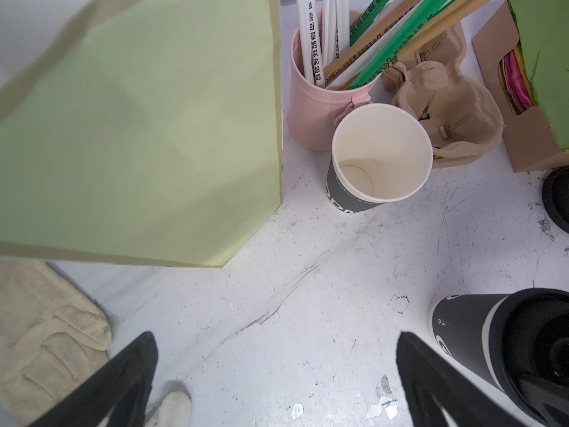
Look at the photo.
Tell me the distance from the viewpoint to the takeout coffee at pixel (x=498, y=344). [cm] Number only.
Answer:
18.3
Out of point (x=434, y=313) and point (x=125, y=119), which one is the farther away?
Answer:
point (x=434, y=313)
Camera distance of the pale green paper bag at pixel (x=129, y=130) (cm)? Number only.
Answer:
7.2
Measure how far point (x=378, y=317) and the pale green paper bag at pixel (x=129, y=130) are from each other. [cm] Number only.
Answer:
30.4
